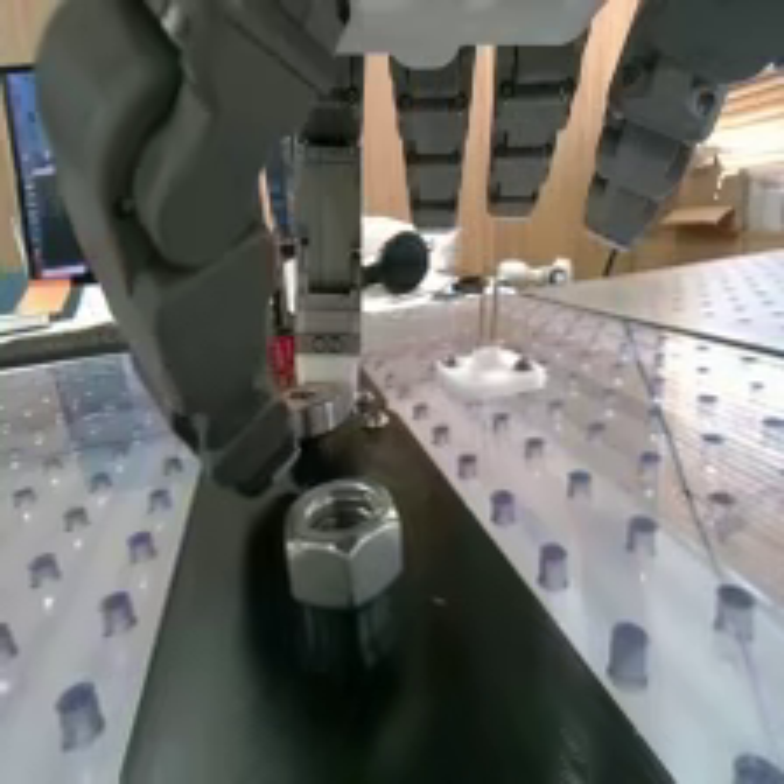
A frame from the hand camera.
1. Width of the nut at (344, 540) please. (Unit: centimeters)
1.8 centimeters
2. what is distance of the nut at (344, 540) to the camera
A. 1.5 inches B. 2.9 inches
B. 2.9 inches
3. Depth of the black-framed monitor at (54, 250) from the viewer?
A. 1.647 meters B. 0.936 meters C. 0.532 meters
B. 0.936 meters
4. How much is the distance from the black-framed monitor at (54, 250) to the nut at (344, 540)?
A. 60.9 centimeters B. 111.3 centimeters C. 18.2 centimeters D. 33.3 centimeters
B. 111.3 centimeters
